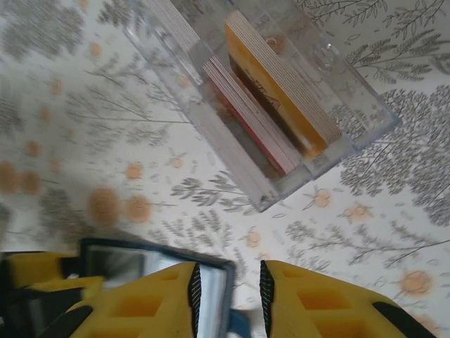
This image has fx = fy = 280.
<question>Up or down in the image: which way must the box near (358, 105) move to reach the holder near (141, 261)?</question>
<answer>Down.</answer>
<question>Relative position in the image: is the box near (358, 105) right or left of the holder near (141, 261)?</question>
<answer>Right.</answer>
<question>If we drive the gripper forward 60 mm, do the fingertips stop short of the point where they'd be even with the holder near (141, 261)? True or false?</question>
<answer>True.</answer>
